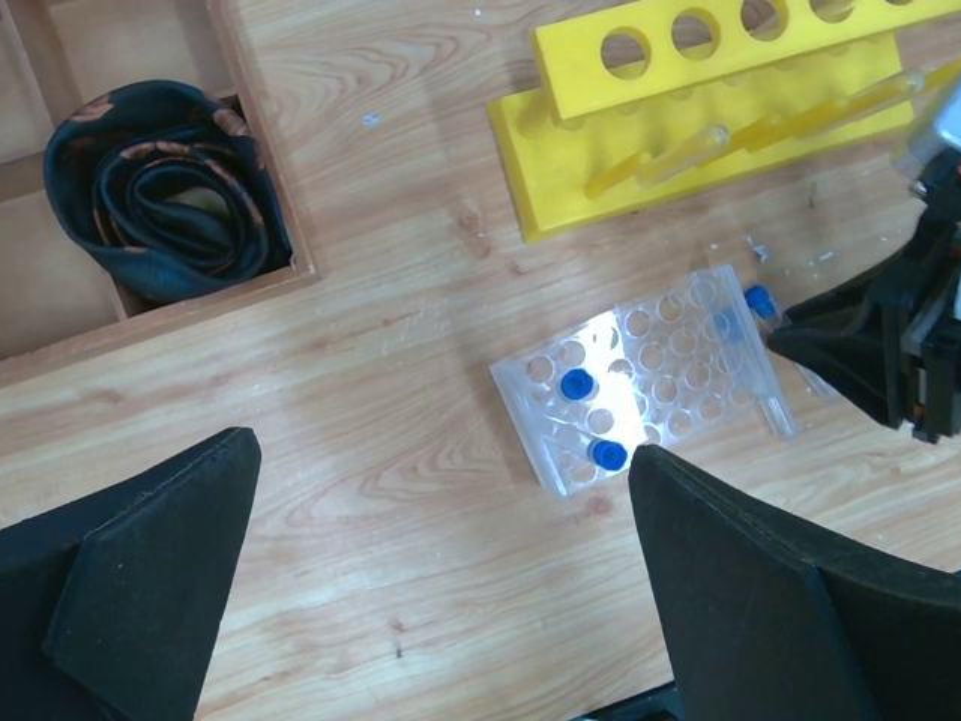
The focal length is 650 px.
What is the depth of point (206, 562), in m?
0.12
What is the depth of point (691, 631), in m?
0.11
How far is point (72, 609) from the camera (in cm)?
7.8
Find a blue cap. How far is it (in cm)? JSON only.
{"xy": [575, 382], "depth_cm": 27.8}
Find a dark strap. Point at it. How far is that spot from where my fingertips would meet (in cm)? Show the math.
Where the fingertips would meet: at (440, 448), depth ≈ 14.9 cm
Dark strap: at (155, 176), depth ≈ 28.3 cm
Forward = object depth - fingertip depth = 28.3 - 14.9 = 13.4 cm
Right of the fingertips ≈ -12.6 cm
Down from the fingertips ≈ -10.2 cm
Distance = √(forward² + right² + down²) = √(13.4² + (-12.6)² + (-10.2)²) = 21.0 cm
